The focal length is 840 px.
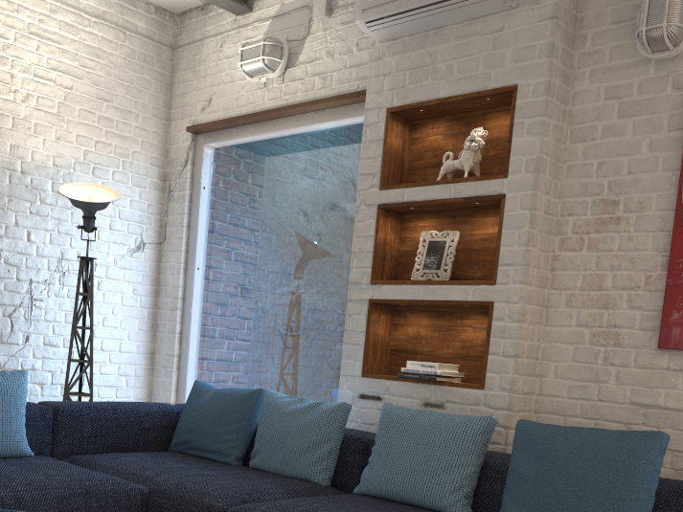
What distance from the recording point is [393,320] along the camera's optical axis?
4132 millimetres

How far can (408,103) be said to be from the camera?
4.06 meters

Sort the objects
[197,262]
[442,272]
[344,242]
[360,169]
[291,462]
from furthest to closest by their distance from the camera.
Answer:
[197,262]
[344,242]
[360,169]
[442,272]
[291,462]

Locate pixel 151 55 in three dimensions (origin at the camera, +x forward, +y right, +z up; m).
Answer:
(5.52, -1.18, 1.21)

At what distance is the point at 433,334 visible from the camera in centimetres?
396

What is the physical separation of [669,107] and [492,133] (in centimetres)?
77

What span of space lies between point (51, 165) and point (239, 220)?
1.12 meters

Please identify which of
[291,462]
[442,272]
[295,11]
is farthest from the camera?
[295,11]

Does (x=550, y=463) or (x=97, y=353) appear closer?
(x=550, y=463)

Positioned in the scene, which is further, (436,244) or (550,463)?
(436,244)

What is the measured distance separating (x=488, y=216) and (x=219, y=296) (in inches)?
77.3

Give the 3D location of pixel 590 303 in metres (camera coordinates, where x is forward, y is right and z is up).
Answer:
(3.47, 1.01, -0.20)

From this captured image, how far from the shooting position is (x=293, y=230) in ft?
15.9

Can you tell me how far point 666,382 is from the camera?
10.5 ft

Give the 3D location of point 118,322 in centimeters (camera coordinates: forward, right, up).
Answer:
(523, -140, -41)

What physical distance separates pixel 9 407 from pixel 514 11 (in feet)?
8.77

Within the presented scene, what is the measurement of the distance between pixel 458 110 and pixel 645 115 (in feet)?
2.80

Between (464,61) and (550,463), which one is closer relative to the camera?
(550,463)

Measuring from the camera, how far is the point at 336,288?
14.9 ft

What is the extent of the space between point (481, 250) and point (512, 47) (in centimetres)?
82

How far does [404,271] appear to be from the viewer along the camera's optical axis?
413cm

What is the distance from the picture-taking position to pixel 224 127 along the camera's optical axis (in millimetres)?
5241

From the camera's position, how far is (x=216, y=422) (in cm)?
399
